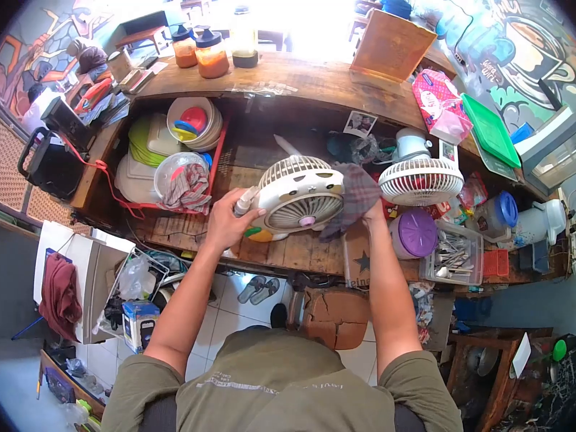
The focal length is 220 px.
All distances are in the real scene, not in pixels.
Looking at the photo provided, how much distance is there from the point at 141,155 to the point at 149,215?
0.20 metres

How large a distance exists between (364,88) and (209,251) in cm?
50.2

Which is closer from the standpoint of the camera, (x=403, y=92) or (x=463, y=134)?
(x=463, y=134)

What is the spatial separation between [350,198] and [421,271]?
0.43 m

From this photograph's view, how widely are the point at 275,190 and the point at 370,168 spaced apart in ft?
1.16

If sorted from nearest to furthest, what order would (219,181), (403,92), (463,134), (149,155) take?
(463,134) < (403,92) < (149,155) < (219,181)

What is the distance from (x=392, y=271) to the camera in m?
0.40

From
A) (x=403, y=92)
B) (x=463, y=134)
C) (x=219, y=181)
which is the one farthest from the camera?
(x=219, y=181)

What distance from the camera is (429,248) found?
0.55 meters

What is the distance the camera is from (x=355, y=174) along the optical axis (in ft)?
1.43

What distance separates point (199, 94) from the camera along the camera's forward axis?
17.43 inches

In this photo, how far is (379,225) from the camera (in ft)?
1.45

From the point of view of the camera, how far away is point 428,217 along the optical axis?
56.8 cm

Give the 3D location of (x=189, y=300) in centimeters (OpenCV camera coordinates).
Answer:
(-18.0, 15.1, 35.2)

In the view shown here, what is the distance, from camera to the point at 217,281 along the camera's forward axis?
1.49 m

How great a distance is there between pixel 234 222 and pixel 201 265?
102mm

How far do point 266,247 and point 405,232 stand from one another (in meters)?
0.40

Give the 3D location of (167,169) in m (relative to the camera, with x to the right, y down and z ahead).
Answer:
(-0.343, -0.135, 0.556)

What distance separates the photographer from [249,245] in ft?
2.08

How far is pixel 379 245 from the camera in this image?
1.412ft

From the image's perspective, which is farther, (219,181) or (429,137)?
(219,181)

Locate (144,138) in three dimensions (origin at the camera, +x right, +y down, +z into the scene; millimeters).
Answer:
(-431, -237, 534)

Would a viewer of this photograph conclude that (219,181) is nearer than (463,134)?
No
